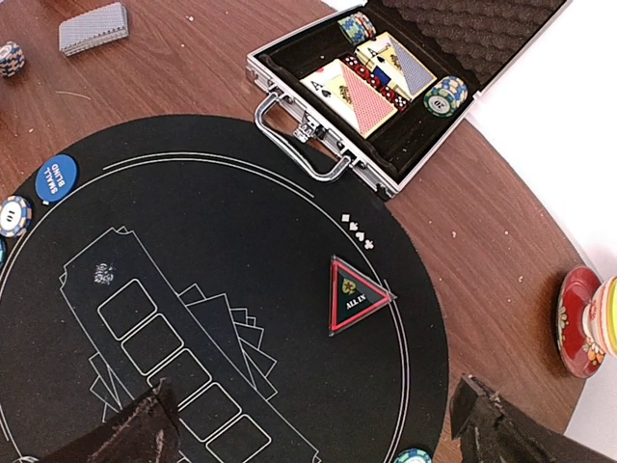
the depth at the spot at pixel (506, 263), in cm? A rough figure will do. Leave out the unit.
34
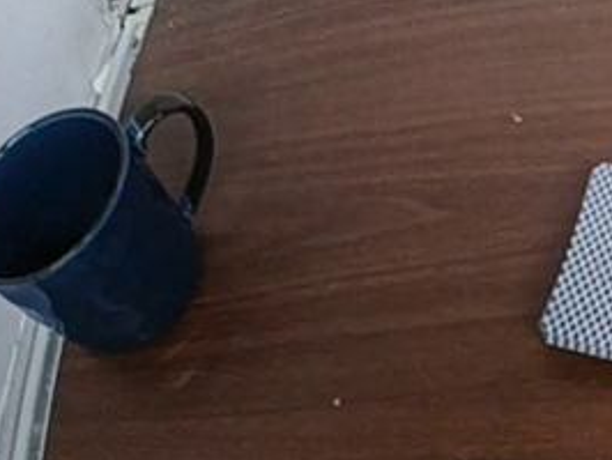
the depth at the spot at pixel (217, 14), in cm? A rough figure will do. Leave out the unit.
49
